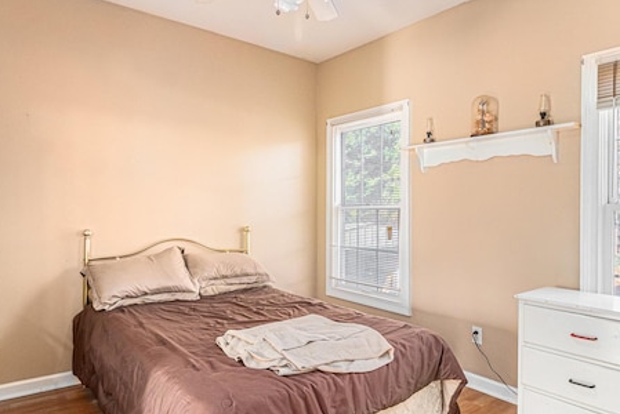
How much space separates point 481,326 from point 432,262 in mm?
567

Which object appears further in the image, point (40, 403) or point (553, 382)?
point (40, 403)

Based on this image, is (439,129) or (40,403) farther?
(439,129)

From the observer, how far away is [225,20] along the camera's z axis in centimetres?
340

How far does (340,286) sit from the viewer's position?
13.6ft

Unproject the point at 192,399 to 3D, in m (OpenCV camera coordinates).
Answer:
(-0.43, 0.71, 1.58)

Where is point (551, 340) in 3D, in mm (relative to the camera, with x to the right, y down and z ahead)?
(1237, 682, 2248)

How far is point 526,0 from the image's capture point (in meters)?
2.80

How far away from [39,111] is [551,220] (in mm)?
3379

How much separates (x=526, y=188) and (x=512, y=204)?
0.14 meters

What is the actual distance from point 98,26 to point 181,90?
28.5 inches

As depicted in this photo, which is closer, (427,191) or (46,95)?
(46,95)

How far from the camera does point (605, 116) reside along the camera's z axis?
2.51 meters

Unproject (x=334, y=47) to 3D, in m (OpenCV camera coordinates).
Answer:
(0.23, -1.48, 3.99)

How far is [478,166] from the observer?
121 inches

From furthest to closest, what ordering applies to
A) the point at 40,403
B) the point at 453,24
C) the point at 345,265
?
the point at 345,265
the point at 453,24
the point at 40,403

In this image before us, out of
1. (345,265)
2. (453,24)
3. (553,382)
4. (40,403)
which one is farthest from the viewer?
(345,265)

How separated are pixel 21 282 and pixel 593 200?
11.7ft

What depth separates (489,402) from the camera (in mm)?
2871

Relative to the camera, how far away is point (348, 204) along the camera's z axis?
13.7ft

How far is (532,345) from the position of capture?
7.61ft

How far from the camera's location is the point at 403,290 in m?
3.56

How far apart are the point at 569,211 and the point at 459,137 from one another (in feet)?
3.01
